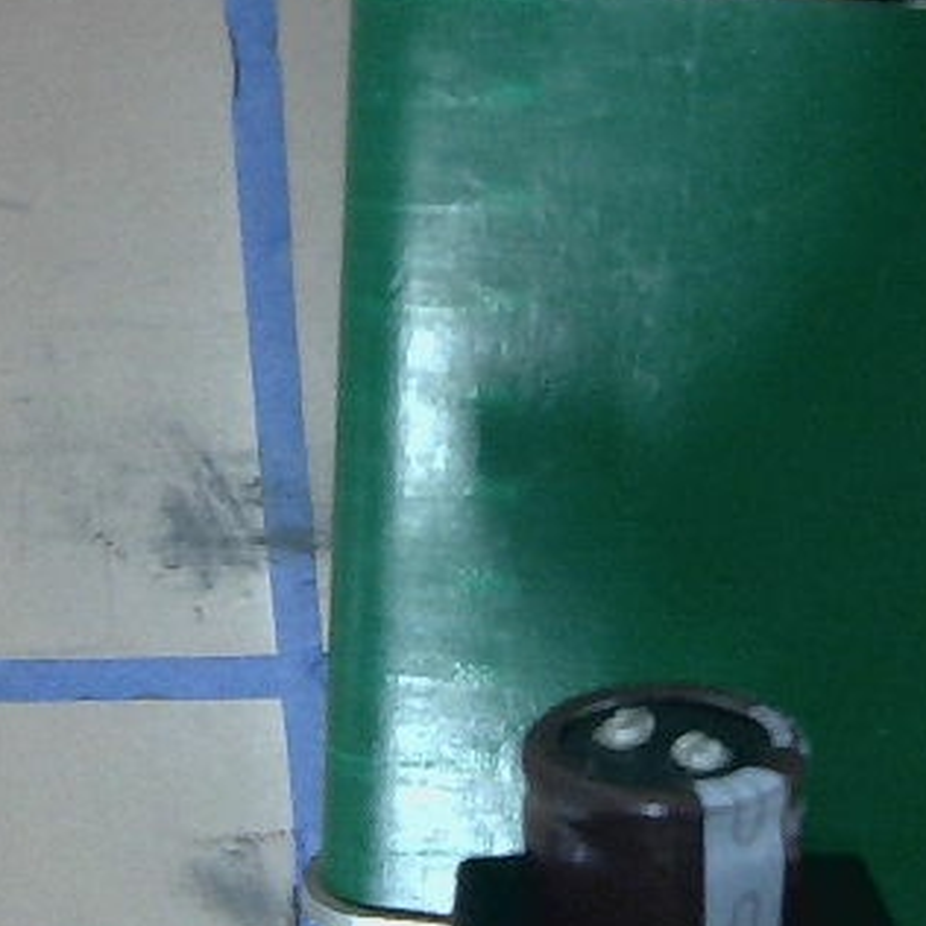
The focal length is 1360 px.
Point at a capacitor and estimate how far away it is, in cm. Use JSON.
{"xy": [666, 792], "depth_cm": 13.9}
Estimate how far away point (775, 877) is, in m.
0.142
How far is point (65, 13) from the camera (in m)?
0.267
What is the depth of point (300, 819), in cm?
30.5
